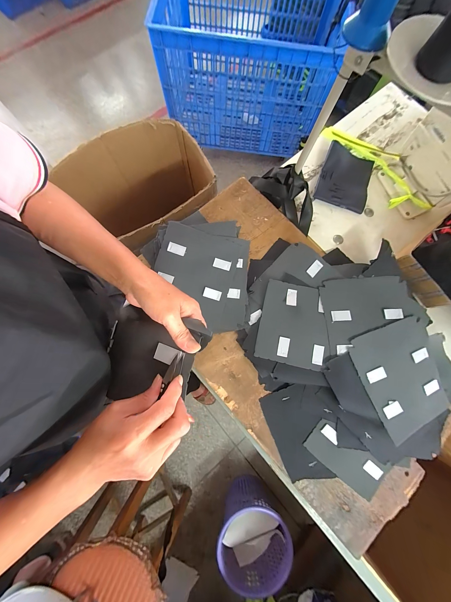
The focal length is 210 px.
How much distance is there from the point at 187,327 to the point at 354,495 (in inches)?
19.56

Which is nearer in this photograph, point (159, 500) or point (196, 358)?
point (196, 358)

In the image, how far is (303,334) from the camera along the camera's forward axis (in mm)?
418

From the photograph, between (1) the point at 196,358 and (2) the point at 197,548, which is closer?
(1) the point at 196,358

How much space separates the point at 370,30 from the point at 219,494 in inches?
63.10

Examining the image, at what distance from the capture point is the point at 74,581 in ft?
1.657

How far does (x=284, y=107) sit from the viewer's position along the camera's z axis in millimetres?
1105

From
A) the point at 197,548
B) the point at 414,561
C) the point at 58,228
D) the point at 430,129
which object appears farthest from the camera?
the point at 197,548

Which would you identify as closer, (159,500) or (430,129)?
(430,129)

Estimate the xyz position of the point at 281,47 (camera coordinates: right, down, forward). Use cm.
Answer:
(22.0, -100.0, 82.8)

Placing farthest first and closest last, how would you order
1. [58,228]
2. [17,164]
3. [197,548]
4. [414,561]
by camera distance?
1. [197,548]
2. [414,561]
3. [58,228]
4. [17,164]

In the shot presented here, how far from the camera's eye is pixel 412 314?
16.66 inches

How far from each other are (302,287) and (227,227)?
206 millimetres

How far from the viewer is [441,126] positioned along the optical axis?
41.2cm

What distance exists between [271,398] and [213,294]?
0.246 m

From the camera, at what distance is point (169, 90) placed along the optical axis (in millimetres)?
1197

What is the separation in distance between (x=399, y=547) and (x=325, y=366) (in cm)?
100.8

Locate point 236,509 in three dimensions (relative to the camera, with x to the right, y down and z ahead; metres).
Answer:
(0.043, 0.856, 0.862)

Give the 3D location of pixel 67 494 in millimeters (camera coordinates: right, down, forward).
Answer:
(-147, 179, 195)

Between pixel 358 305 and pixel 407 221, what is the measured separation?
0.994 feet

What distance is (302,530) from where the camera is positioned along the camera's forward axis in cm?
109.0

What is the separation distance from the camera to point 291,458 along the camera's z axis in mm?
414

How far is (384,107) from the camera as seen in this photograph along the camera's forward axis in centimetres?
58.3
